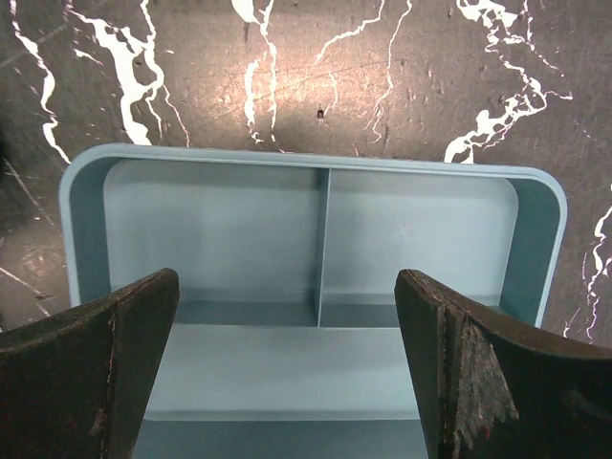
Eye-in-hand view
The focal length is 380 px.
**does the blue-grey compartment tray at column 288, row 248 fall within 7.9 cm of gripper tips
Yes or no?**
yes

